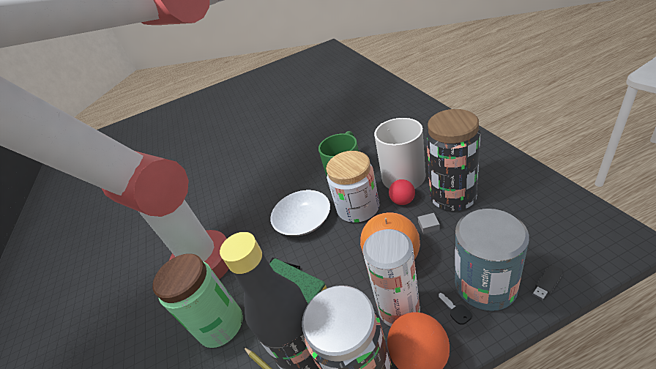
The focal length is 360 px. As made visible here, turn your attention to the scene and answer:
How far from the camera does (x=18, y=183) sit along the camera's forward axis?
905 millimetres

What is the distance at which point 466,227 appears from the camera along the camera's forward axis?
1.322 ft

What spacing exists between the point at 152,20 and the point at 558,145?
1753 mm

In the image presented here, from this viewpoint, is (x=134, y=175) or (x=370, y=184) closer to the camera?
(x=134, y=175)

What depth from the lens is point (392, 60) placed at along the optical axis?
8.917 ft

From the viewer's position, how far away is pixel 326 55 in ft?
3.853

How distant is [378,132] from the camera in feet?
2.008

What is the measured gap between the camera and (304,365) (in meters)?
0.377

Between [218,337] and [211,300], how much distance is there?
0.066 metres

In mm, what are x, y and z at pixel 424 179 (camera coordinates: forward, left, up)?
(631, -170, 8)

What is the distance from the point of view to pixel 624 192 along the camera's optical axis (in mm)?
1374

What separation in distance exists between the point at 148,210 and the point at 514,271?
43.4cm

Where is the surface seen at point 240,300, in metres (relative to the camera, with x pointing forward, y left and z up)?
(0.532, 0.130, -0.172)

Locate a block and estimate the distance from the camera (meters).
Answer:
(428, 223), 0.543 meters

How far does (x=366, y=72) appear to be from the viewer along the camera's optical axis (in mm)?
1012

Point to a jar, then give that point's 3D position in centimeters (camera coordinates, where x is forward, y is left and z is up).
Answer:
(198, 299), at (41.8, 15.2, -13.5)

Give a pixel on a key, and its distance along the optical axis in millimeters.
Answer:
(457, 310), 443 millimeters

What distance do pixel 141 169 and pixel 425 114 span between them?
0.581 m

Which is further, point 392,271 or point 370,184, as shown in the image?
point 370,184

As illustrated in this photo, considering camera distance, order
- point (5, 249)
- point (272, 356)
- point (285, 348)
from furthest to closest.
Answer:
point (5, 249)
point (272, 356)
point (285, 348)
